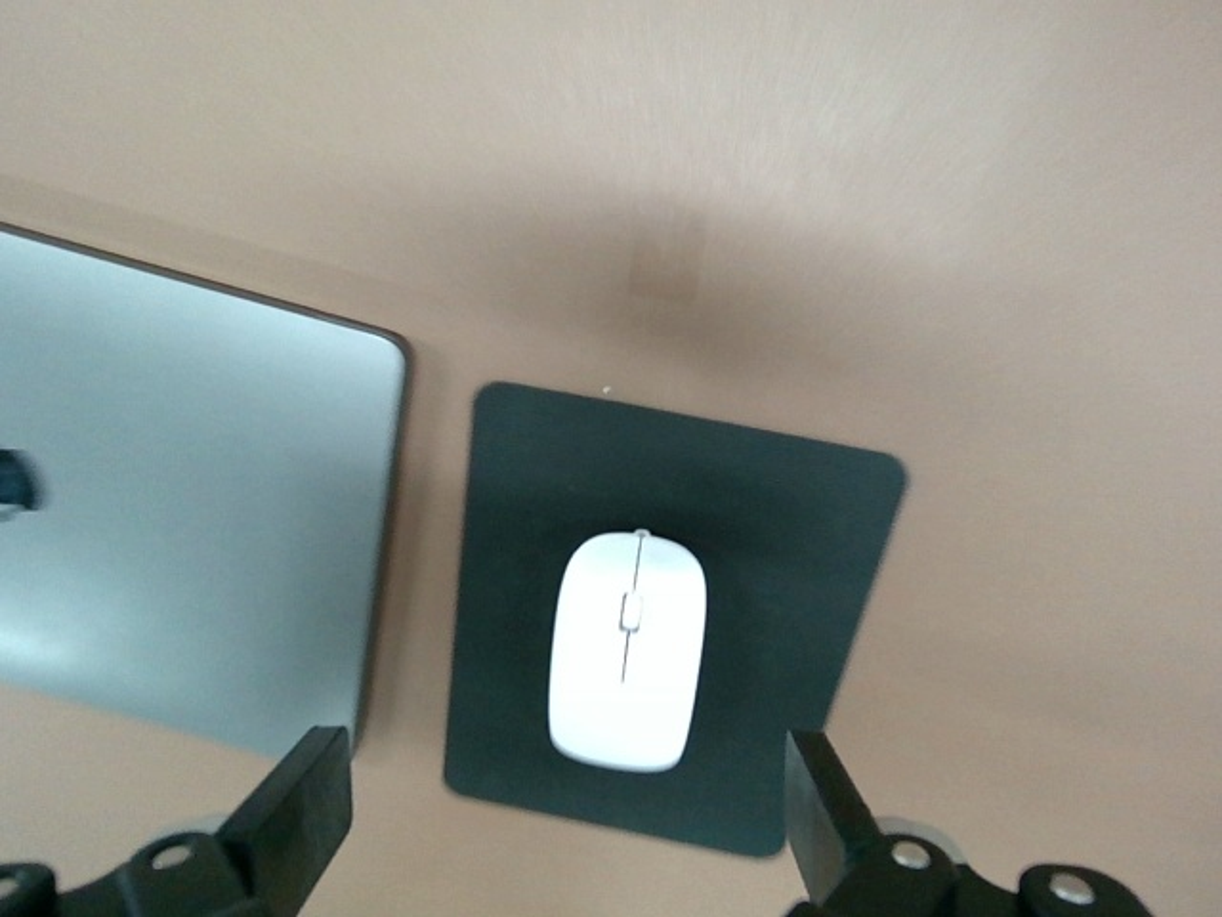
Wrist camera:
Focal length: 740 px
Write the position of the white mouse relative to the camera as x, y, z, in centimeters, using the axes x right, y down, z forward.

[0.6, 5.5, 29.0]

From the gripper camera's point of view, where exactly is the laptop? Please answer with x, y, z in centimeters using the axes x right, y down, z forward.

[-16.3, -1.4, 28.8]

